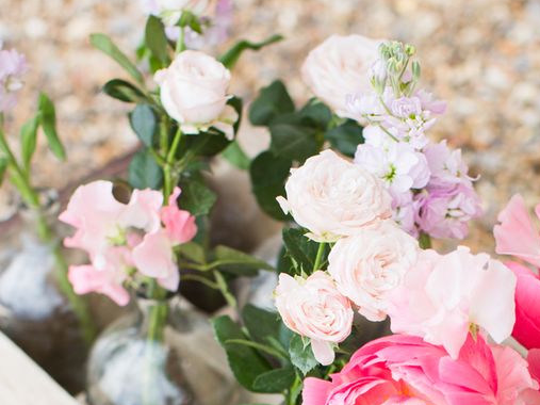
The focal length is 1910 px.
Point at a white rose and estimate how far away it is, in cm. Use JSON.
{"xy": [334, 197], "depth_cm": 86.8}
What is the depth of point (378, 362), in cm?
85.3
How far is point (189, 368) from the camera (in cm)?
118.1
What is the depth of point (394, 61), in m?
0.879
